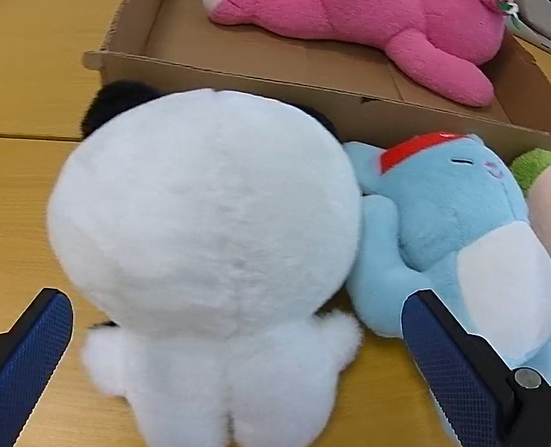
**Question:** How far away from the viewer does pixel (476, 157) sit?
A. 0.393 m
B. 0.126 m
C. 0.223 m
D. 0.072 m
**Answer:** C. 0.223 m

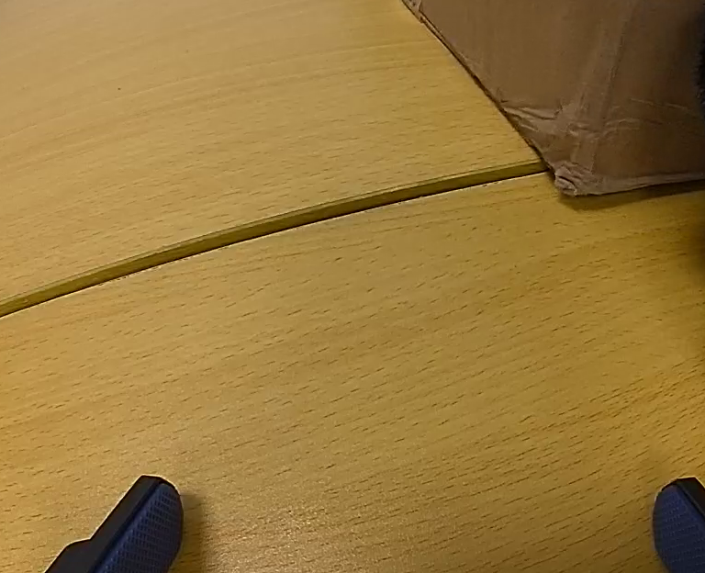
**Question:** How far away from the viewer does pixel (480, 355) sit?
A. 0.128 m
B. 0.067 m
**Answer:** A. 0.128 m

